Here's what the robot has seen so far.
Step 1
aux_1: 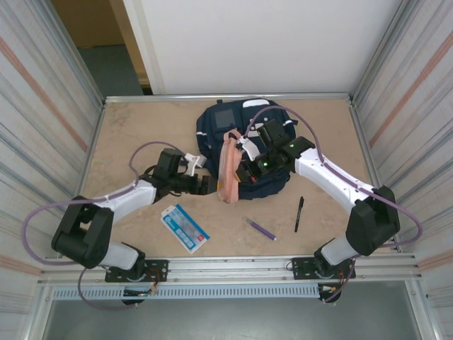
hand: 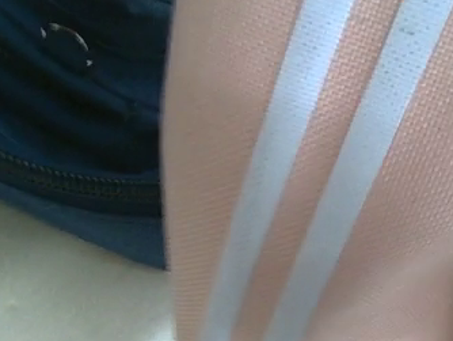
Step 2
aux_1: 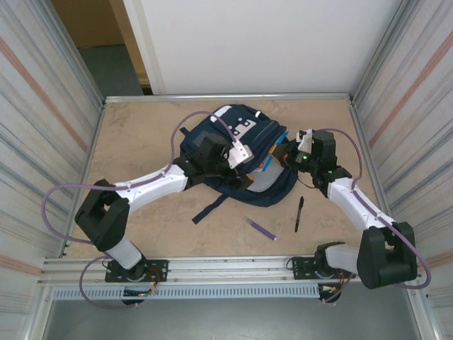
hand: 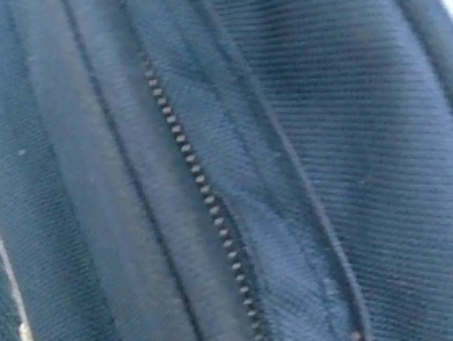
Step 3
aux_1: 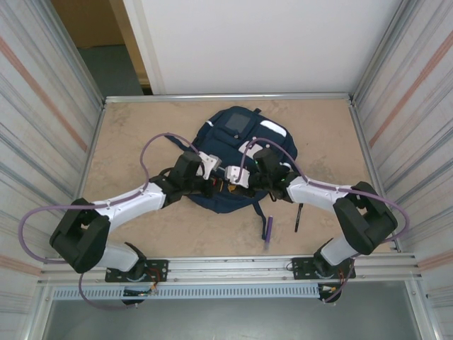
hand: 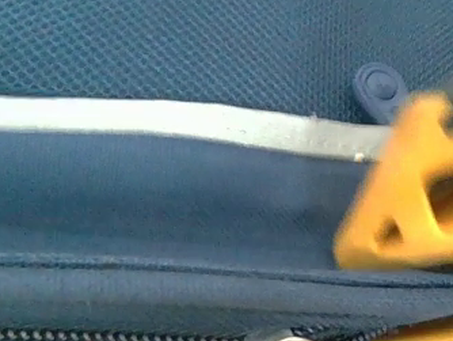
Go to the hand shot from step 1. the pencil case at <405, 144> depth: 3 inches
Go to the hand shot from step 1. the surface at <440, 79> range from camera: 3 inches
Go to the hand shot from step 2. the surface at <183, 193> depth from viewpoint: 3 inches
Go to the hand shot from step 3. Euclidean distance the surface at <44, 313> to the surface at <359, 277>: 2 inches
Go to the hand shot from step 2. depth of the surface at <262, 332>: 3 inches
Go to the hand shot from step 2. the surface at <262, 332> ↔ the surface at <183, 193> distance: 1 inch
